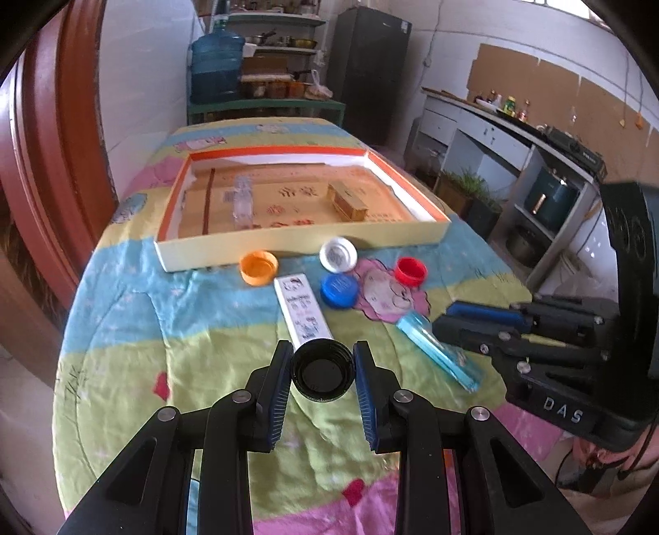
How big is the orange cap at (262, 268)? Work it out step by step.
True size ≈ 3.2 cm
Endpoints: (239, 268), (277, 268)
Size in pixels = 277 − 239 = 38 px
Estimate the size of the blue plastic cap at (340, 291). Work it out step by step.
True size ≈ 3.0 cm
Endpoints: (321, 291), (358, 291)
Size in pixels = 358 − 321 = 37 px
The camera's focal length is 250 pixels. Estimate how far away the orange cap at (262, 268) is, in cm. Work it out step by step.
Depth = focal length × true size / size in pixels = 250 × 3.2 / 38 = 21.1 cm
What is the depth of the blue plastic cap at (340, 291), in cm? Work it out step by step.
Depth = focal length × true size / size in pixels = 250 × 3.0 / 37 = 20.3 cm
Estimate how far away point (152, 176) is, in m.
0.32
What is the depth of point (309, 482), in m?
0.11
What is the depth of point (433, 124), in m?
1.29
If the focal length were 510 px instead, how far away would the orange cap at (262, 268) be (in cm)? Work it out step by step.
Depth = focal length × true size / size in pixels = 510 × 3.2 / 38 = 42.9 cm
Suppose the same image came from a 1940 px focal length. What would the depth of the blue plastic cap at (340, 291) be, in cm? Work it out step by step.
Depth = focal length × true size / size in pixels = 1940 × 3.0 / 37 = 157.3 cm
